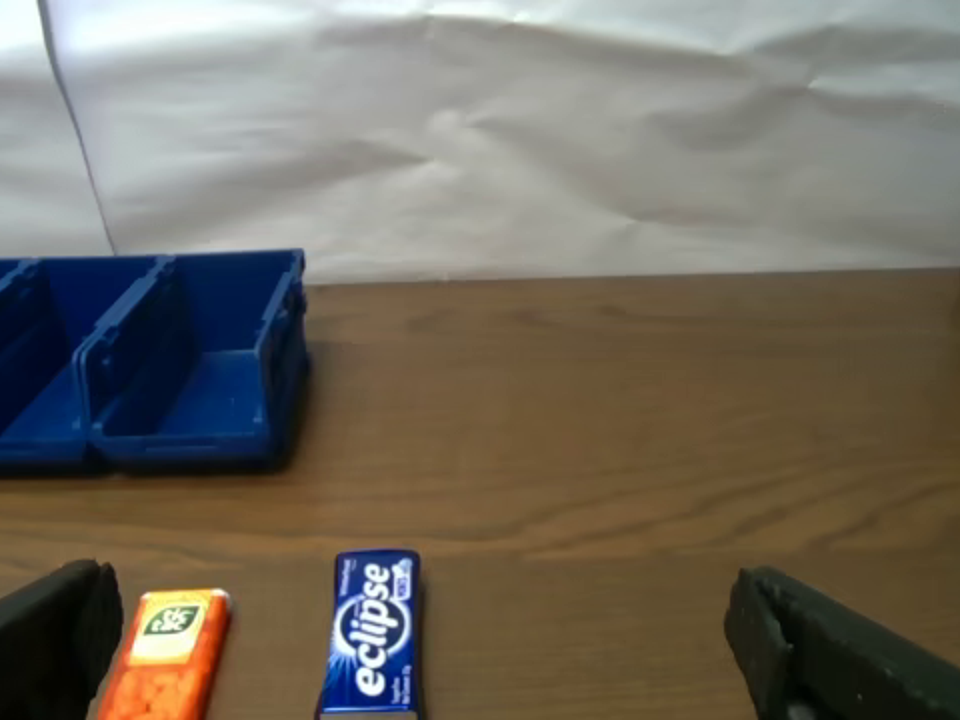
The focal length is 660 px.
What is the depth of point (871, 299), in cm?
56.2
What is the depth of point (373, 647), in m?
0.26
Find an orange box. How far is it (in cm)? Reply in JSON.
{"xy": [175, 645], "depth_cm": 26.4}
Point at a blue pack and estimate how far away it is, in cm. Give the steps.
Location: (371, 631)
Edges: (331, 635), (419, 635)
Span in pixels = 419 − 331 = 88 px
True span ≈ 3.5 cm
Distance from the camera = focal length × true span / span in pixels = 660 × 3.5 / 88 = 26.2 cm
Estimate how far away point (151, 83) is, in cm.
51.4
